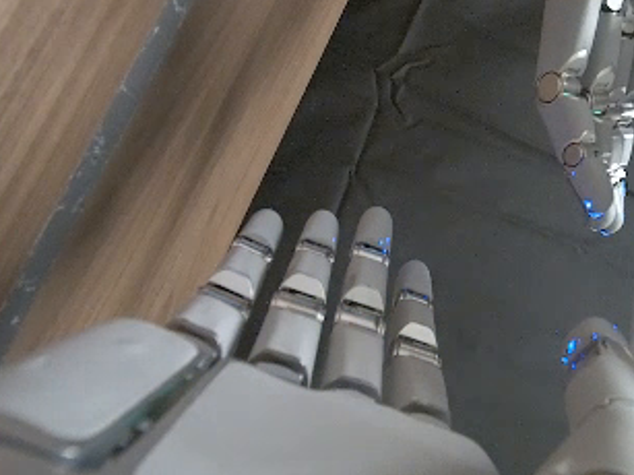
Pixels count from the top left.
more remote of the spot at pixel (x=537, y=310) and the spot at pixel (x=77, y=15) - the spot at pixel (x=537, y=310)
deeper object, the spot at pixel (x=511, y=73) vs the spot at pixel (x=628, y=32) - the spot at pixel (x=511, y=73)
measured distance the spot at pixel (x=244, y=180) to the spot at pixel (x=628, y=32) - 13.2 inches
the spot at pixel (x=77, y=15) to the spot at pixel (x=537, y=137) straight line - 19.3 inches
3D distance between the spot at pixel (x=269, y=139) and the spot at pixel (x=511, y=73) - 12.2 inches
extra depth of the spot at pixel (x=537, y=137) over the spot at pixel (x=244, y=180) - 2.9 inches
